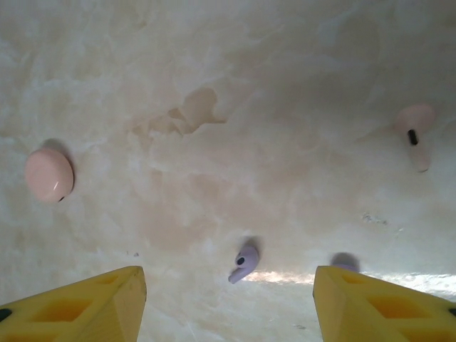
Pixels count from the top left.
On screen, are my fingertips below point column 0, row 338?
No.

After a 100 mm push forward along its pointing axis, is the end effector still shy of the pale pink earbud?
No.

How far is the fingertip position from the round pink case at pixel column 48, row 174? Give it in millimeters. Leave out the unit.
215

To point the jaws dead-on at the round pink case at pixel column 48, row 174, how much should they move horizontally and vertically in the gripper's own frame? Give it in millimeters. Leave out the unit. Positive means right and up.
(-154, -32)

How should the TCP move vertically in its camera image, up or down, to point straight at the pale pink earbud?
up

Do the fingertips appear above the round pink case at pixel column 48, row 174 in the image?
No.

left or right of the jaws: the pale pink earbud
right

